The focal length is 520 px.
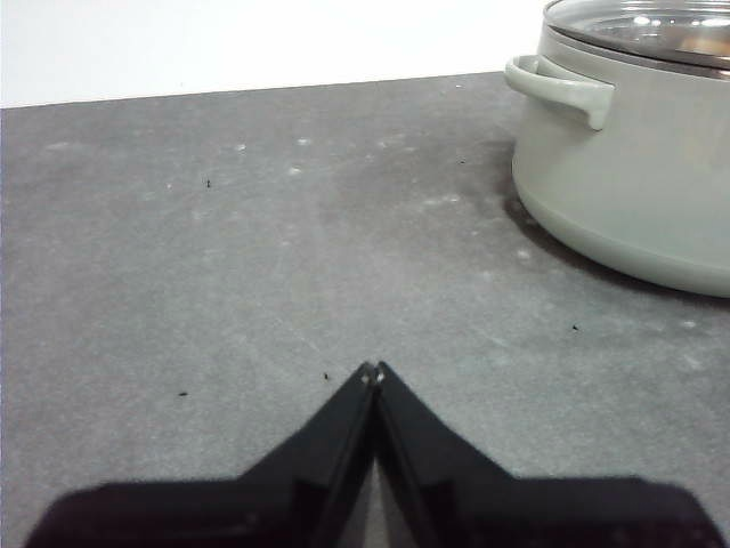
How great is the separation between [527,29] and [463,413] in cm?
65.8

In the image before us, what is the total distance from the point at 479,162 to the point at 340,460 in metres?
0.441

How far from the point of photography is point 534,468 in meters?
0.228

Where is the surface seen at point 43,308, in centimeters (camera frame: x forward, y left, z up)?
(31.8, 20.1, -2.1)

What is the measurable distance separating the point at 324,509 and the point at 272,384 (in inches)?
8.01

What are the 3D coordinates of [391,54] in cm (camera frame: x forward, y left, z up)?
(71.0, -2.5, 30.1)

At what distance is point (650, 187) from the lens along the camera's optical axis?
0.280m

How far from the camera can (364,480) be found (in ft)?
0.407

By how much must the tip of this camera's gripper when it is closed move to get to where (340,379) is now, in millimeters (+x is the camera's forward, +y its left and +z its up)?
(138, 17, -28)

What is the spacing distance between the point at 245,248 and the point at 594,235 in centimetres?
23.3

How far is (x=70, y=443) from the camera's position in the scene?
9.45 inches

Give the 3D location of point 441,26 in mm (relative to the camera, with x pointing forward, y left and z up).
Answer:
(705, -93, 336)

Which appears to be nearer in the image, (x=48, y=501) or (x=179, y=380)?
(x=48, y=501)

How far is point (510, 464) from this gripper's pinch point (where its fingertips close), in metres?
0.128

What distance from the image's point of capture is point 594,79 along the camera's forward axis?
0.284 m

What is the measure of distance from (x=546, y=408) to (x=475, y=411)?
3.5cm

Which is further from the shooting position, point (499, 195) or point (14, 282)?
point (499, 195)

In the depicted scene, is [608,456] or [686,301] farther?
[686,301]

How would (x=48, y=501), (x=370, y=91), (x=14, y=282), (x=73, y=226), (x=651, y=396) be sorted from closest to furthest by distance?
(x=48, y=501) < (x=651, y=396) < (x=14, y=282) < (x=73, y=226) < (x=370, y=91)

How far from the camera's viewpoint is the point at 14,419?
25.1 centimetres

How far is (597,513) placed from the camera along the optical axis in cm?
5.3

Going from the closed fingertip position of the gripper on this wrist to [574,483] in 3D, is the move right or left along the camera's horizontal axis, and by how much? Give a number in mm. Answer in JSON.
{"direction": "right", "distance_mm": 22}

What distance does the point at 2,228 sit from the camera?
39.6 centimetres

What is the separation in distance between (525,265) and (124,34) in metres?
0.560

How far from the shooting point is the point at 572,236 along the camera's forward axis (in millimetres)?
332

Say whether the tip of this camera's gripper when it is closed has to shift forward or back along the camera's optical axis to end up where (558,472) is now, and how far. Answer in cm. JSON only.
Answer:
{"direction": "forward", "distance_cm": 9.4}

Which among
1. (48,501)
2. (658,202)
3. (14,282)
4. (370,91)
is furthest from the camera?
(370,91)
